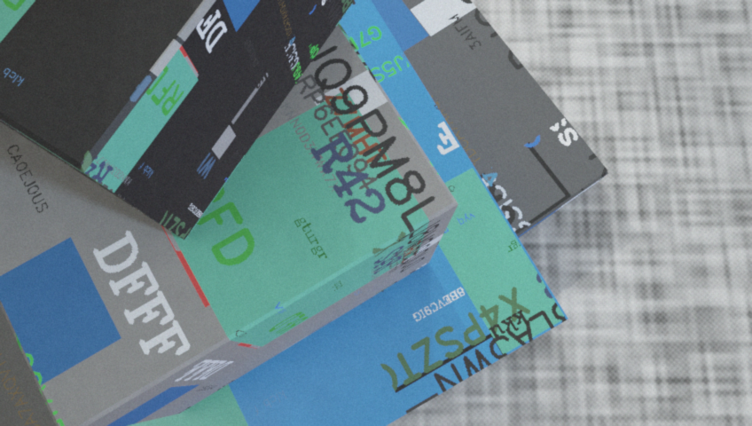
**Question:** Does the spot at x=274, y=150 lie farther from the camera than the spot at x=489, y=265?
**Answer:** no

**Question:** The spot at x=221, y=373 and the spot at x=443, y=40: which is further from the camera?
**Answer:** the spot at x=443, y=40

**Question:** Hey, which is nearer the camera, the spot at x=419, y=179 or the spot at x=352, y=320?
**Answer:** the spot at x=419, y=179

